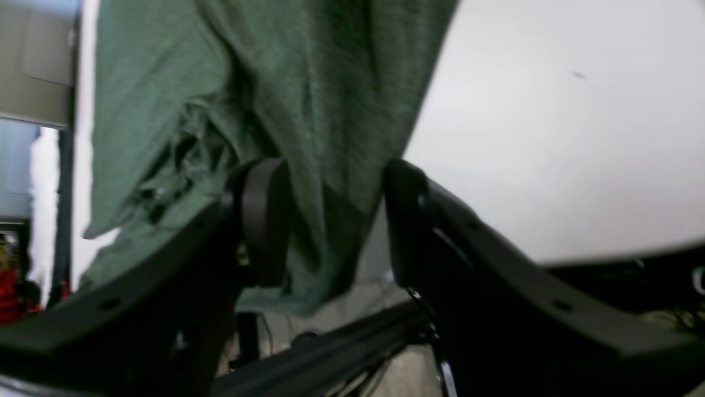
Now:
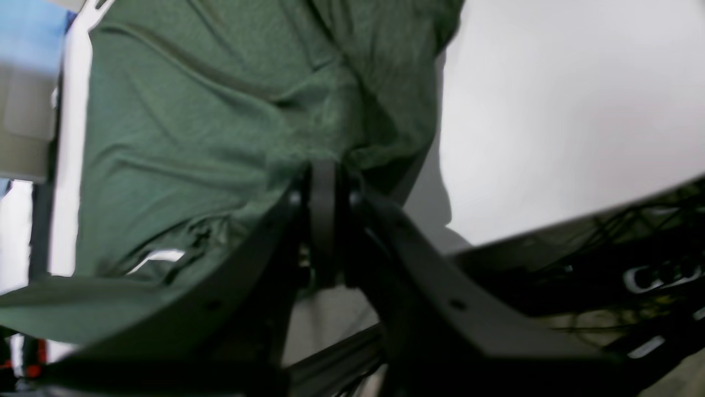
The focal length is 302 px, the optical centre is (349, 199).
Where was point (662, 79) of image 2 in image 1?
out of view
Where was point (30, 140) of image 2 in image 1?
[51, 85]
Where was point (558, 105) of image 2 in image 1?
out of view
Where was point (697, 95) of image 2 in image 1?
out of view
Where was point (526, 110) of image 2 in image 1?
out of view
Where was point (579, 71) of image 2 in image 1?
out of view
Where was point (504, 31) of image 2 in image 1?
out of view
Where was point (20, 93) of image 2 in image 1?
[39, 34]
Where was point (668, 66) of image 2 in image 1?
out of view
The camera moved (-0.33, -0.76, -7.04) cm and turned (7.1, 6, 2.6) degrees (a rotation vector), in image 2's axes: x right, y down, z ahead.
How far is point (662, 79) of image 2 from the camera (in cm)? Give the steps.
In image 1: out of view, so can't triangulate
Estimated depth ≈ 11.6 cm
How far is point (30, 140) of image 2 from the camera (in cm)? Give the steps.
In image 1: (51, 85)
Lens distortion: small
Corrected for the turn = (51, 85) rotated by (-7.1, -6, -2.6) degrees = (-10, 130)
Parallax in x = -10 - 30 = -40 px
Pixels from centre = -10 - 349 = -359 px
Depth = (focal length · move right - pixels from centre · move ahead) / parallax = (302 · (-0.33) - (-359) · (-7.04)) / (-40) = (-99.66 - 2527.36) / (-40) = -2627.02 / (-40) = 65.7 cm
